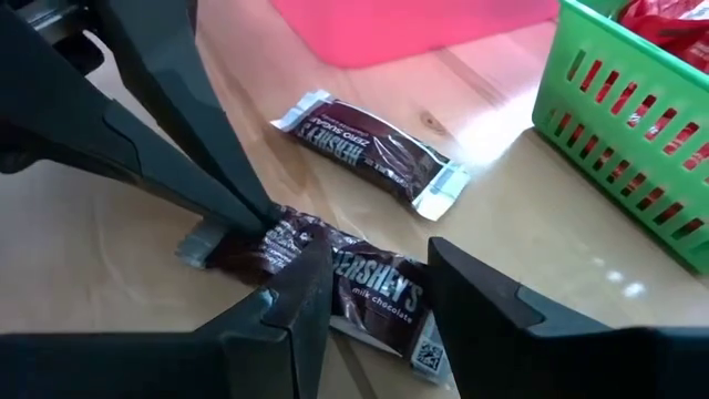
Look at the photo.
Prompt: A vertical line starts at the photo's centre and slides sideways. To cross the green bin seen at x=618, y=87 before reaching a side edge, which way should it slide, right or left?
Response: right

Prompt: After spinning the image a half circle, would the green bin seen at x=618, y=87 lie left or right of centre?
Response: left

